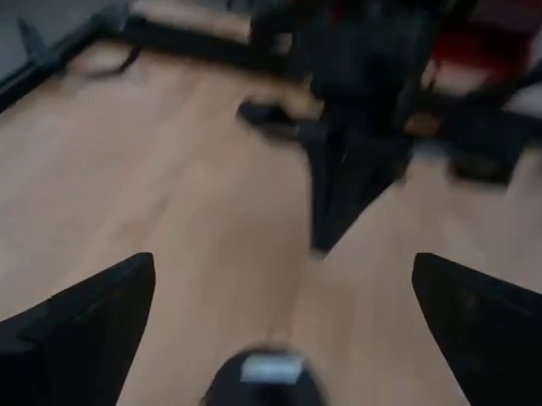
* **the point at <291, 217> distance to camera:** 13.8 in.
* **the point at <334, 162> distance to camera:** 9.9 in.
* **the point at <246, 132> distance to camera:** 16.9 in.
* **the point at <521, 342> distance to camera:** 2.8 in.
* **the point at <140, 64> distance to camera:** 19.6 in.
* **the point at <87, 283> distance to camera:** 3.2 in.
